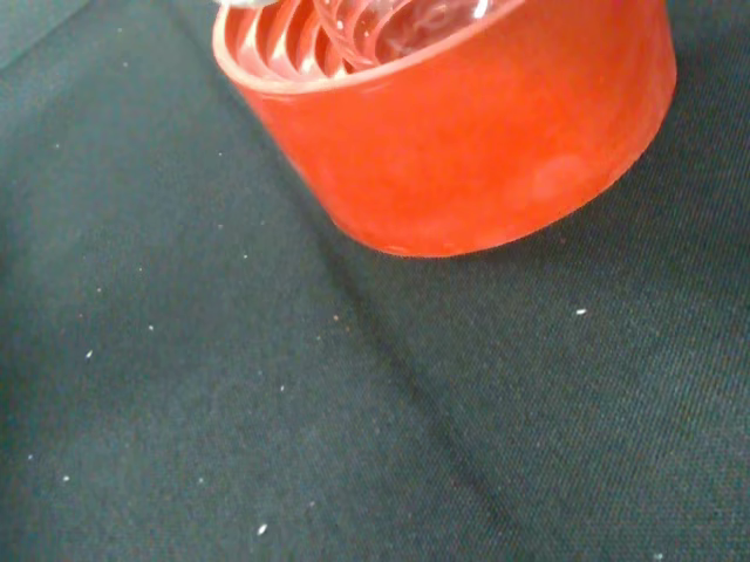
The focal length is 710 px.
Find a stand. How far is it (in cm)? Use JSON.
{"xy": [470, 129], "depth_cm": 13.1}
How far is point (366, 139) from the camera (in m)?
0.136
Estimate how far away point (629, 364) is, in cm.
12.6
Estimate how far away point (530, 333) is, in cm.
13.8
